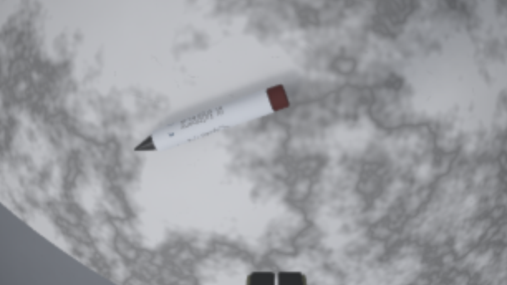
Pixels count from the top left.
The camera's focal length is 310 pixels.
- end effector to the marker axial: 5.8 centimetres.
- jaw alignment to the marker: 2.9 centimetres left; 5.0 centimetres up.
